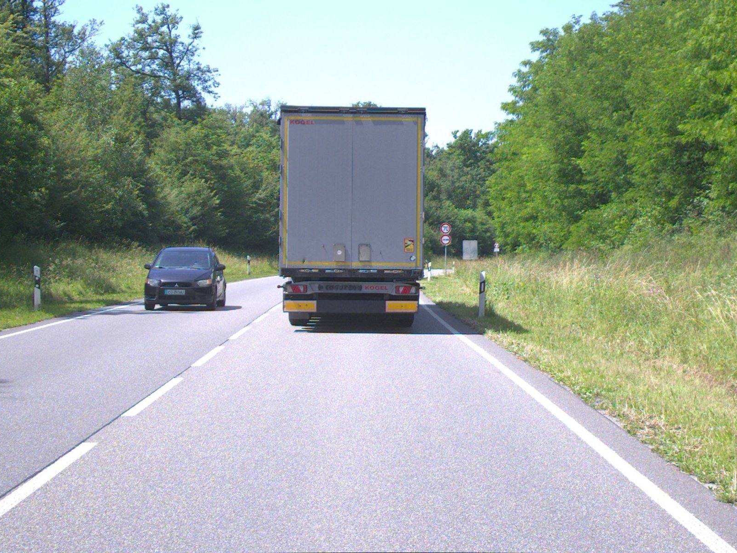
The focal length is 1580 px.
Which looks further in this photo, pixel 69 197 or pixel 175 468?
pixel 69 197

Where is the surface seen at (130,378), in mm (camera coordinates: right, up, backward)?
(-2690, -1145, -17849)

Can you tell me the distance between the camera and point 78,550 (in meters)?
7.83

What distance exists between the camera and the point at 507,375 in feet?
61.6

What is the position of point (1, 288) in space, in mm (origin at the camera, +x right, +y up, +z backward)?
(-9858, -307, -42508)

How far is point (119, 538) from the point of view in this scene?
821 cm

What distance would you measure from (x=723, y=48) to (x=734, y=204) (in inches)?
156

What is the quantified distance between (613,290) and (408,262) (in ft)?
17.3

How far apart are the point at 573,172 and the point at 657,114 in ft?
44.4

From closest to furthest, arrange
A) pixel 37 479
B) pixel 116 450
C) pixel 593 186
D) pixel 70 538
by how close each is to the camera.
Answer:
pixel 70 538, pixel 37 479, pixel 116 450, pixel 593 186

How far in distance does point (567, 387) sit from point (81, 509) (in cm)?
901

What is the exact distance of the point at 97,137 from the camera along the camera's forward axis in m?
72.5

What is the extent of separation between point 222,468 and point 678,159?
3650 centimetres

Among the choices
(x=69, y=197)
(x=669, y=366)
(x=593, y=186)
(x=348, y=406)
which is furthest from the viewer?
(x=69, y=197)

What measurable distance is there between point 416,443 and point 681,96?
29547 millimetres

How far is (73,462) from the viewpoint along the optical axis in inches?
432

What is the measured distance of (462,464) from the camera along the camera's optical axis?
11.0 m

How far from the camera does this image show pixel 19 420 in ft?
44.6

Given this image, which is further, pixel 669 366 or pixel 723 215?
pixel 723 215

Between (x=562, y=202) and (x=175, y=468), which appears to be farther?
(x=562, y=202)

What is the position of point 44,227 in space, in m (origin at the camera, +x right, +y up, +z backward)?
(-12.55, 1.87, -61.44)

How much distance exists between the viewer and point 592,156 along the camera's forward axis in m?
59.7

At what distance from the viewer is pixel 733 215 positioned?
42.4 metres
